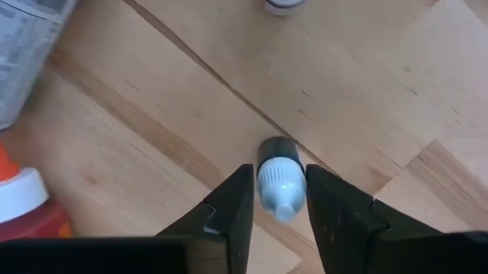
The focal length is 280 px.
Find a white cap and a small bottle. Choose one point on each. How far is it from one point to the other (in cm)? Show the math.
White cap: at (15, 194), depth: about 11.3 cm
Small bottle: at (281, 179), depth: about 9.7 cm
Offset across the image: about 10.8 cm
Depth offset = 11.3 - 9.7 = 1.6 cm
Straight-line distance = sqrt(offset across the image^2 + depth offset^2) = sqrt(10.8^2 + 1.6^2) = 10.9 cm
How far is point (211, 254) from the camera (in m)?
0.042
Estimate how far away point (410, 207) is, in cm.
13.4
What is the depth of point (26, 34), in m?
0.091
